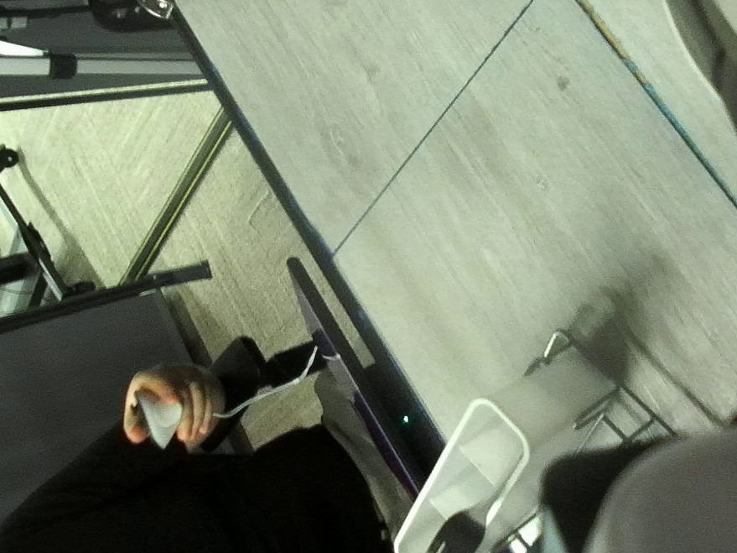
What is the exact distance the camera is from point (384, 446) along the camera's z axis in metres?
0.713

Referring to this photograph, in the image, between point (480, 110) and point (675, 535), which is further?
point (480, 110)

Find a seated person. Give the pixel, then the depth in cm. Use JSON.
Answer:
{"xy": [205, 541], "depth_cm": 114.3}

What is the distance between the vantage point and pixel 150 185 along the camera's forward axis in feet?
8.830

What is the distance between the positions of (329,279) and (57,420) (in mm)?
1821

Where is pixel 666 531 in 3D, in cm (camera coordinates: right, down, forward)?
(2.5, 2.2, 7.6)

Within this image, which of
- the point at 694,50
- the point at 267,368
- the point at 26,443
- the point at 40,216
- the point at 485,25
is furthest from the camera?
the point at 40,216

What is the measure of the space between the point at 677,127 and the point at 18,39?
90.0 centimetres

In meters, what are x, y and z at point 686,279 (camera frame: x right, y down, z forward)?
(0.176, 0.002, 0.490)

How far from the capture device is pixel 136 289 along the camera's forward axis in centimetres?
259.3

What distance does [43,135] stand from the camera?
3121 mm

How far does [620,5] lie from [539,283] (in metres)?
0.182

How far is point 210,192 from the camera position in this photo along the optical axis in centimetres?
247.2

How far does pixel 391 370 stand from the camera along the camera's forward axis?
27.70 inches

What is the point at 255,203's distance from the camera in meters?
2.333

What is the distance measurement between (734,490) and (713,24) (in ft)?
1.338

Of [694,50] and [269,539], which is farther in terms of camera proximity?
[269,539]

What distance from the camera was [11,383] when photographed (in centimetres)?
235.3
